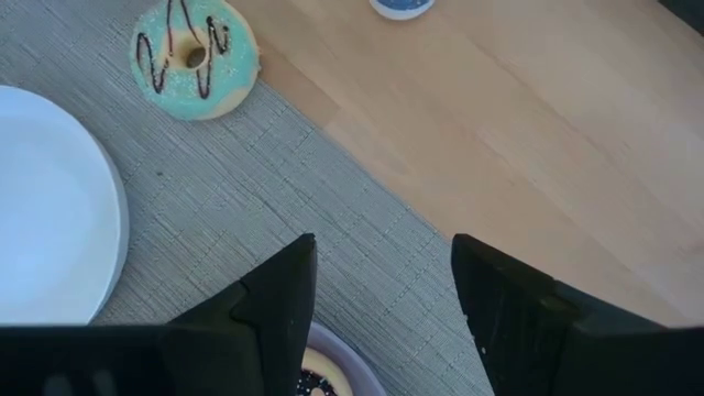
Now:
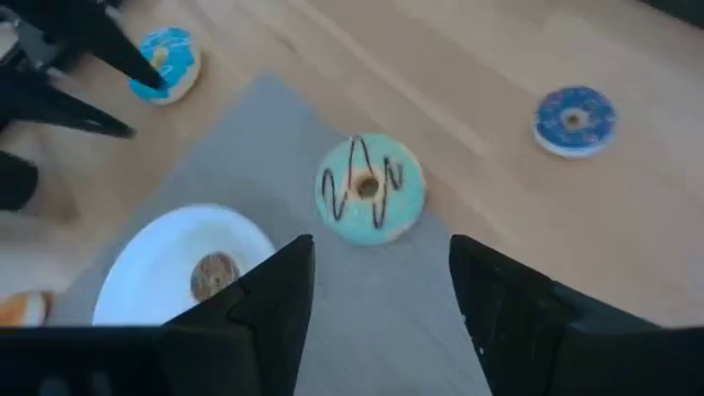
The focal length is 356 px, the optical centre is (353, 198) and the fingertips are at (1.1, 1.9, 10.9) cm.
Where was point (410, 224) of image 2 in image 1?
[244, 94]
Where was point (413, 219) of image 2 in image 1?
[246, 87]
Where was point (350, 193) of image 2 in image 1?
[172, 60]
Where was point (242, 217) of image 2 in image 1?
[42, 97]
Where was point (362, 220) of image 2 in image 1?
[186, 90]
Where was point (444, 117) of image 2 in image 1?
out of view
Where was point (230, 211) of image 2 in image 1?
[26, 91]
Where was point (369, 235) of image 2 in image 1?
[196, 108]
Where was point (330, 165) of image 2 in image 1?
[145, 28]
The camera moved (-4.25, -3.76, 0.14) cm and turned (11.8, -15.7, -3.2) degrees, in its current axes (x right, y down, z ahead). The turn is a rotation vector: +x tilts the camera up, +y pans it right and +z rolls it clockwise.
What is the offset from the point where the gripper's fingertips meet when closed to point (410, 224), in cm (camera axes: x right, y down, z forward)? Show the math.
In image 1: (244, 94)
Lens distortion: small
Corrected for the turn = (244, 94) rotated by (-11.8, 15.7, 3.2) degrees = (351, 170)
Disparity in x = 351 - 410 = -59 px
Pixels from centre = 351 - 353 = -2 px
Depth = (focal length * move right - pixels from centre * move ahead) / disparity = (356 * (-4.25) - (-2) * 0.14) / (-59) = (-1513 - (-0.28)) / (-59) = -1512.72 / (-59) = 25.6 cm
Right of the camera = (x - centre x) * depth / focal length = (410 - 353) * 25.6 / 356 = 4.1 cm
Down from the camera = (y - centre y) * depth / focal length = (224 - 198) * 25.6 / 356 = 1.9 cm
From the fingertips = (right, down, depth) - fingertips = (4.1, 1.9, 25.6) - (1.1, 1.9, 10.9) = (3.0, 0.0, 14.7) cm
Between the fingers? no
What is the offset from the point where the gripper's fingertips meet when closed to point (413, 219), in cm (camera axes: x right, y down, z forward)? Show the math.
In image 1: (246, 87)
Lens distortion: small
Corrected for the turn = (246, 87) rotated by (-11.8, 15.7, 3.2) degrees = (353, 164)
Disparity in x = 353 - 413 = -60 px
Pixels from centre = 353 - 353 = 0 px
Depth = (focal length * move right - pixels from centre * move ahead) / disparity = (356 * (-4.25) - 0 * 0.14) / (-60) = (-1513 - 0) / (-60) = -1513 / (-60) = 25.2 cm
Right of the camera = (x - centre x) * depth / focal length = (413 - 353) * 25.2 / 356 = 4.2 cm
Down from the camera = (y - centre y) * depth / focal length = (219 - 198) * 25.2 / 356 = 1.5 cm
From the fingertips = (right, down, depth) - fingertips = (4.2, 1.5, 25.2) - (1.1, 1.9, 10.9) = (3.1, -0.4, 14.3) cm
Between the fingers? no
